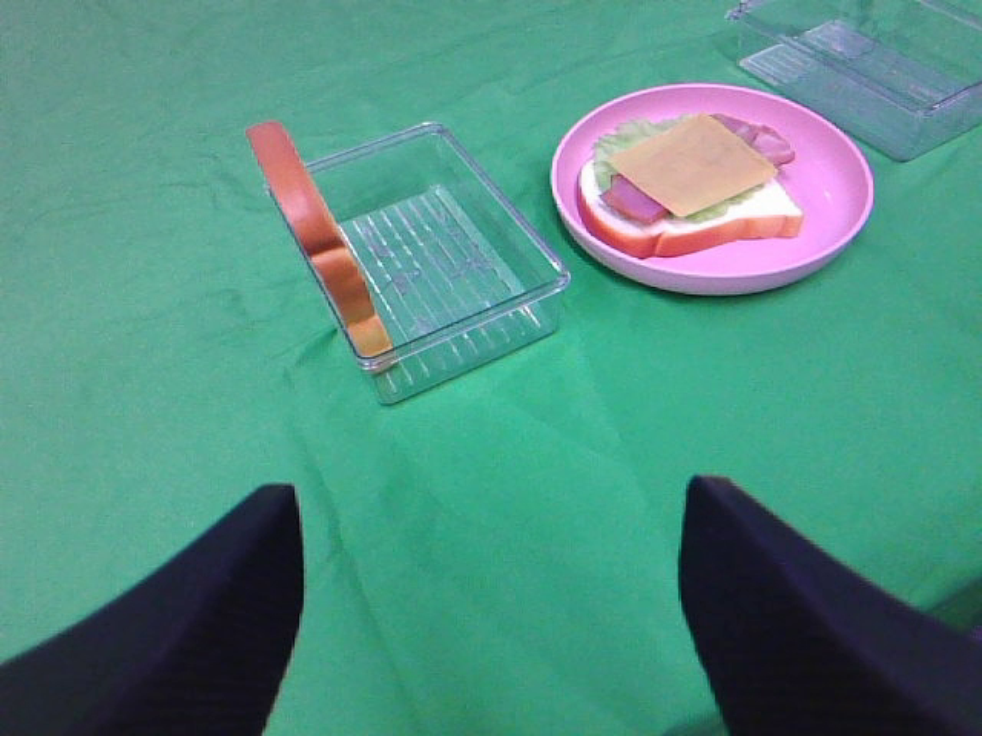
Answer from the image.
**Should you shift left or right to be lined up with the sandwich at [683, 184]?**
Right.

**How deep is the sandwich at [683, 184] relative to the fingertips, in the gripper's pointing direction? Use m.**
0.401 m.

